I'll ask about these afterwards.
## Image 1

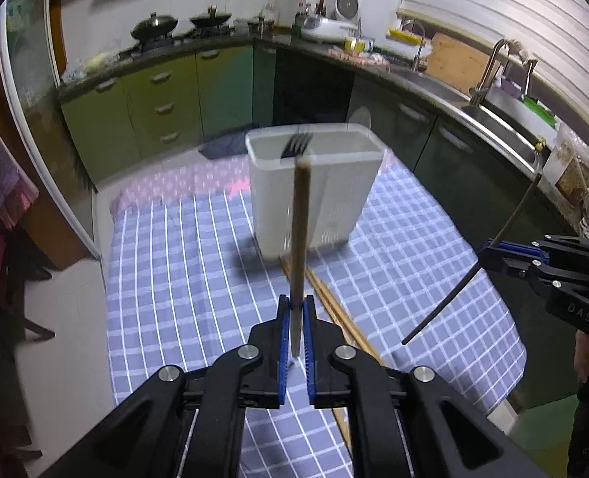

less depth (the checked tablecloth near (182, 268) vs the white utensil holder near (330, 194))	The white utensil holder.
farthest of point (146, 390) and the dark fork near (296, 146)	The dark fork near (296, 146).
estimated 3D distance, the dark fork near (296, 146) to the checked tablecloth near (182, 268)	219 mm.
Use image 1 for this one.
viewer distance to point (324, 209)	294 mm.
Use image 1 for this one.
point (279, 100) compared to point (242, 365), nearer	Point (242, 365).
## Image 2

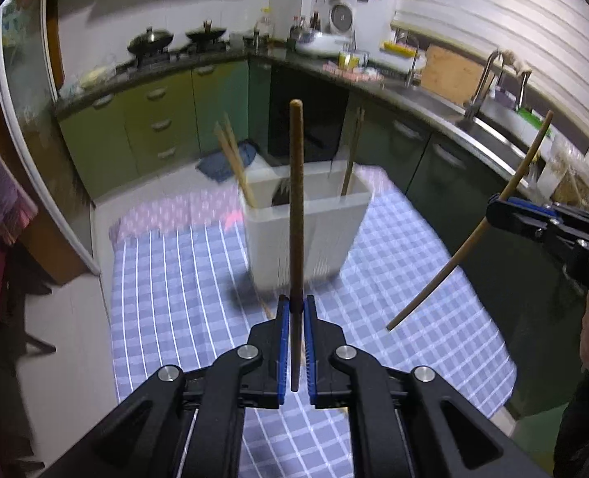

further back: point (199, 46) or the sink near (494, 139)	Point (199, 46).
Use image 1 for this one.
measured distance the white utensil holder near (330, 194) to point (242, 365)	230 mm.
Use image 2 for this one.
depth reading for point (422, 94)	967 mm.
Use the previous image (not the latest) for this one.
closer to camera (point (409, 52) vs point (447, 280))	Point (447, 280).
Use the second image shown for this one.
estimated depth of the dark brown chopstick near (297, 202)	104 mm.
